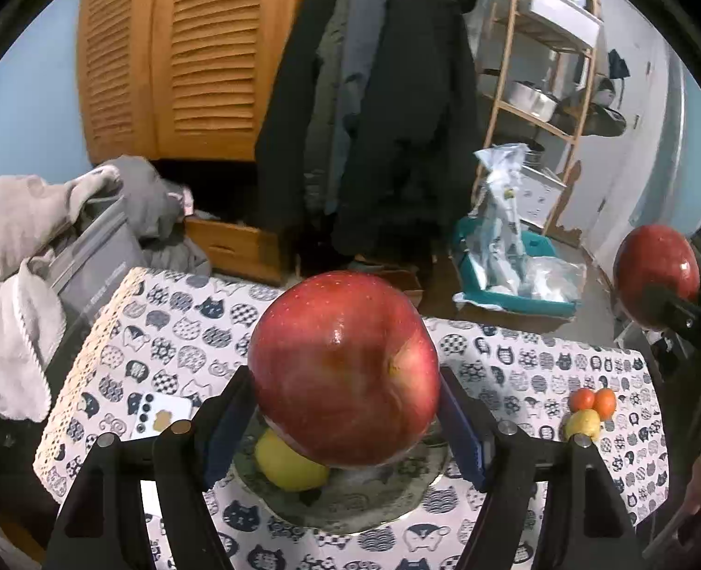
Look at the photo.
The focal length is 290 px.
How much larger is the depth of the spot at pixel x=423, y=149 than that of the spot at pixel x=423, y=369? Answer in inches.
15.6 inches more distance.
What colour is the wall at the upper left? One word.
Blue
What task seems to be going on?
Moving fruit with a gripper
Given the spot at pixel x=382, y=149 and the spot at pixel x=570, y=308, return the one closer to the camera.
Looks like the spot at pixel x=382, y=149.
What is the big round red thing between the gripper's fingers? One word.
Apple
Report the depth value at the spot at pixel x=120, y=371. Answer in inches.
The depth is 11.2 inches.
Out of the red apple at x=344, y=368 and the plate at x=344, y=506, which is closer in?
Pretty sure it's the red apple.
